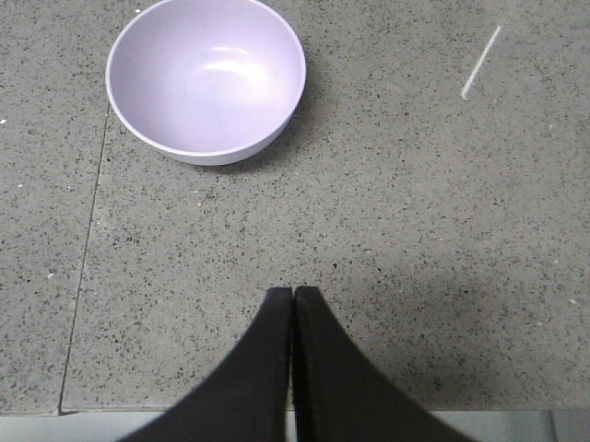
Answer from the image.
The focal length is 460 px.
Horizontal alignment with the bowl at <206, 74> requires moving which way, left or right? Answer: Left.
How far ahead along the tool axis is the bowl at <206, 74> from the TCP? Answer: The bowl at <206, 74>: 27 centimetres.
